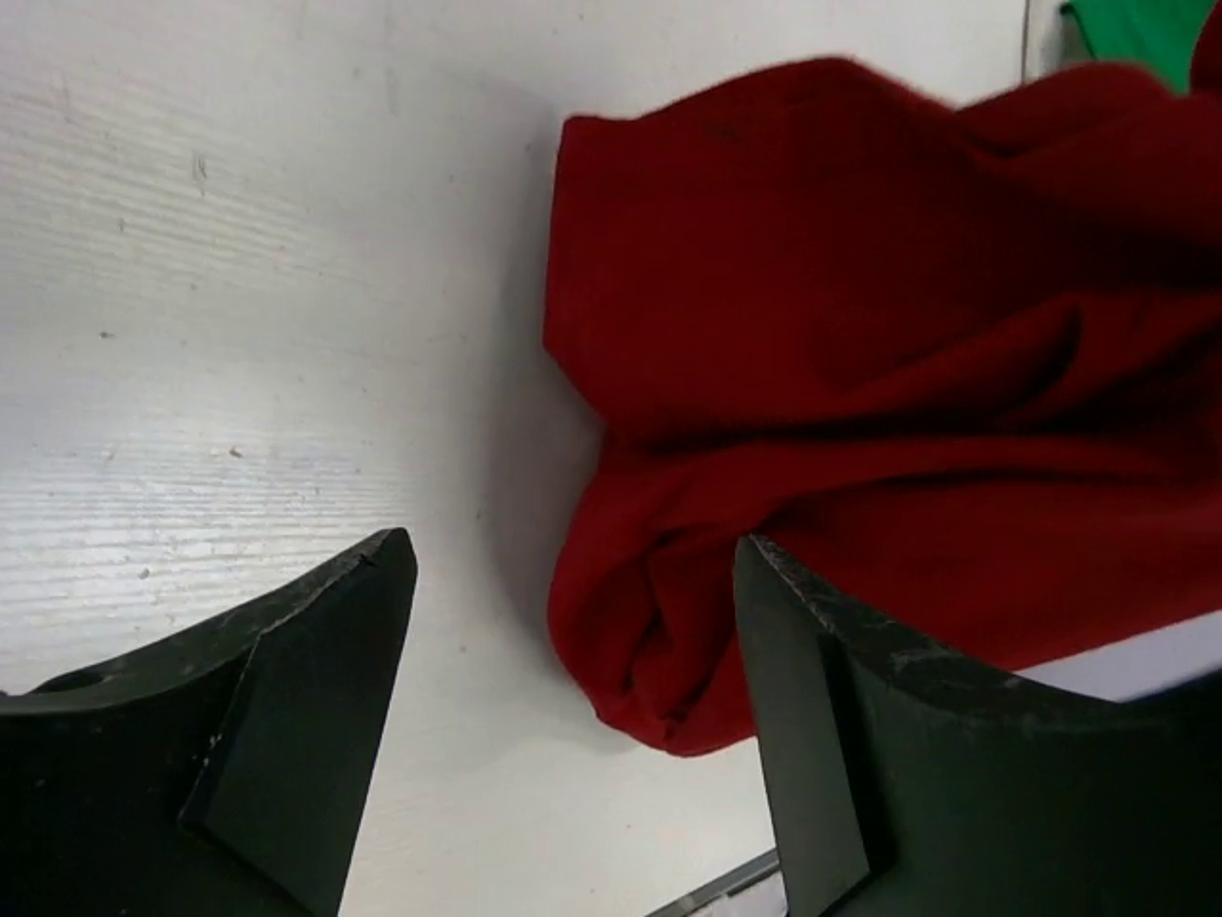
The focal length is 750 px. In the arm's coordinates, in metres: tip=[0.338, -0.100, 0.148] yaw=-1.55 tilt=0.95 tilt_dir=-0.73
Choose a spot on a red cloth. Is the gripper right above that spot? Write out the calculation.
Red cloth: pixel (881, 329)
Where the gripper would land: (304, 446)
Error right in the image ≈ 0.116 m
Error up in the image ≈ 0.038 m
Image right, in the arm's axes = (cos(yaw), sin(yaw)) = (cos(-1.55), sin(-1.55)) = (0.021, -1.000)
Image up, in the arm's axes = (-sin(yaw), cos(yaw)) = (1.000, 0.021)
Move = error right · image right + error up · image up = 0.116 · (0.021, -1.000) + 0.038 · (1.000, 0.021) = (0.040, -0.115) m
Goal = tip + move = (0.338, -0.100) + (0.040, -0.115) = (0.378, -0.215) m
Length of the move = √(0.040² + (-0.115)²) = 0.122 m
Lined up (within 0.02 m)? 0.122 ≥ 0.02, so no
